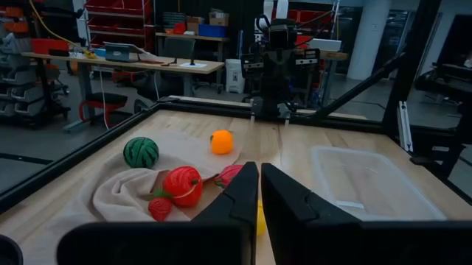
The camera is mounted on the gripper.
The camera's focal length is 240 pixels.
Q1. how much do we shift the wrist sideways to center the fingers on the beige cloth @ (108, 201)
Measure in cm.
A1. 19 centimetres left

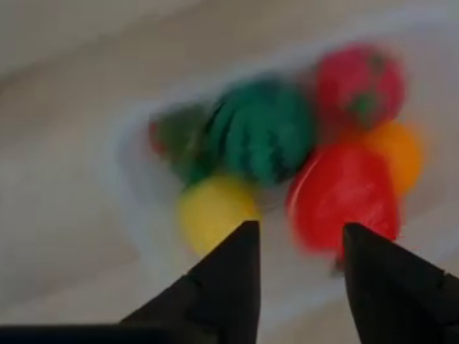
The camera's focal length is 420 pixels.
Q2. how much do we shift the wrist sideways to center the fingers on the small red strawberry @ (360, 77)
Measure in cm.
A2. 3 centimetres right

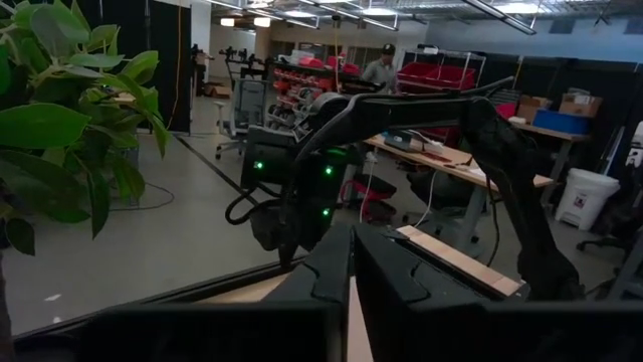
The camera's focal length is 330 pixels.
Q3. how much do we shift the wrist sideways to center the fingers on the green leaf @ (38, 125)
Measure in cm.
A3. 16 centimetres left

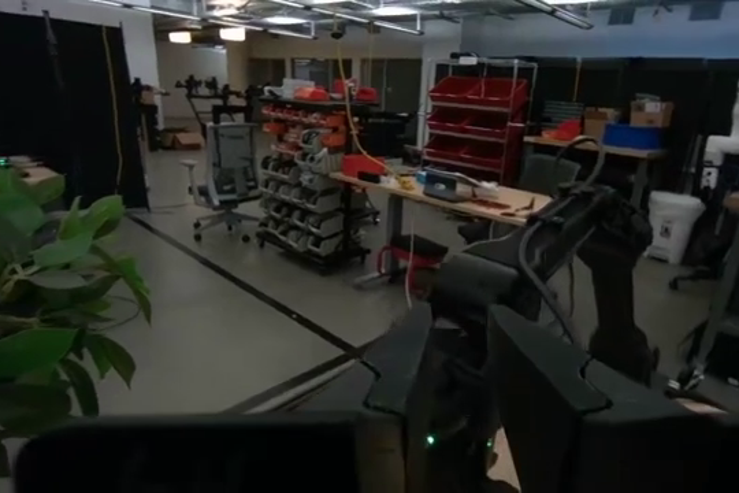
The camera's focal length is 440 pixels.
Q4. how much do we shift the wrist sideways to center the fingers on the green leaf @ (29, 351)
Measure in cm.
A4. 20 centimetres left

